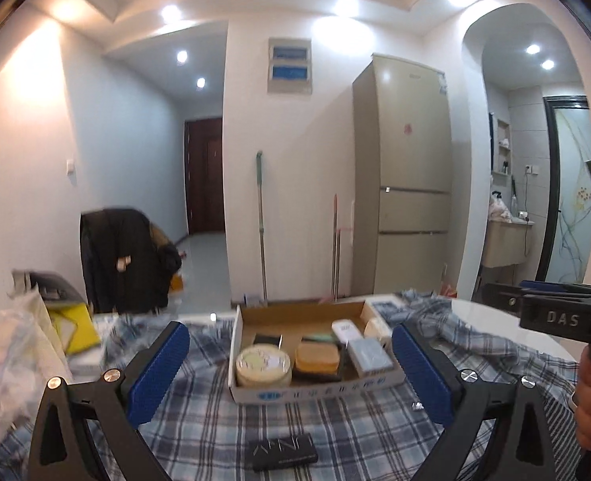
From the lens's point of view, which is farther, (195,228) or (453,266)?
(195,228)

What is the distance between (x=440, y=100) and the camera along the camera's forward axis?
1.14 metres

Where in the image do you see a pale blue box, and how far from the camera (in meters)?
(369,357), 0.295 meters

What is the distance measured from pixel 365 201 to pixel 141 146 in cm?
267.7

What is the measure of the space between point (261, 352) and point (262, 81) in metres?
1.78

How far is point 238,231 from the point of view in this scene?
173.8cm

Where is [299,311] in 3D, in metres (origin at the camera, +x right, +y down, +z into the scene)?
(0.007, 0.129, 0.430)

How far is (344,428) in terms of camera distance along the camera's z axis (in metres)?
0.22

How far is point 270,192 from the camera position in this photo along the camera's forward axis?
1697 mm

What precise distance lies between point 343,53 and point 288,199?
4.185 ft

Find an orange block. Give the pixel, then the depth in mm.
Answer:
(316, 357), 302 mm

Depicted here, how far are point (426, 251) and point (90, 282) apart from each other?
2090 mm

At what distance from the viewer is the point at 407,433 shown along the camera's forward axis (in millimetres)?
199

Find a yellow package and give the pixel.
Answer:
[72,326]

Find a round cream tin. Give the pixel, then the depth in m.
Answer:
(263, 363), 0.275 m

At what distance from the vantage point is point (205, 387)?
27.7 centimetres

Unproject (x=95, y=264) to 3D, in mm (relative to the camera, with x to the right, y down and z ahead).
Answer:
(-1167, 127, 1072)

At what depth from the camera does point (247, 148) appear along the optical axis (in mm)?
1613

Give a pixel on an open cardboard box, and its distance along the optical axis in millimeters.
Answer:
(251,317), 419 millimeters

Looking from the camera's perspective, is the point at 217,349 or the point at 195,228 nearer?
the point at 217,349

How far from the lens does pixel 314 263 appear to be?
6.047 feet

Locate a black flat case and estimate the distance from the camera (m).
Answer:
[283,452], 0.177 m

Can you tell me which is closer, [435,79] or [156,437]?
[156,437]
